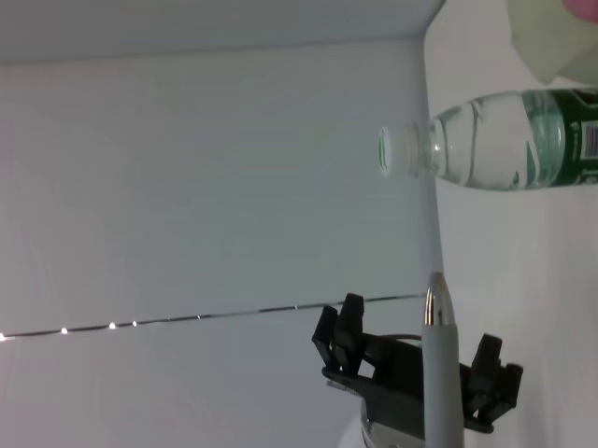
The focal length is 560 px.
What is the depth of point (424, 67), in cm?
83.6
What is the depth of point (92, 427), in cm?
77.2
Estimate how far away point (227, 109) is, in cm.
81.5
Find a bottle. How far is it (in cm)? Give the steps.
Position in the image: (530, 139)
Edges: (487, 95), (489, 190)
Size in the image = sqrt((489 - 487)^2 + (190 - 95)^2) = 95 px
Physical size: about 5.5 cm
Depth = focal length * physical size / size in the image = 560 * 5.5 / 95 = 32.4 cm
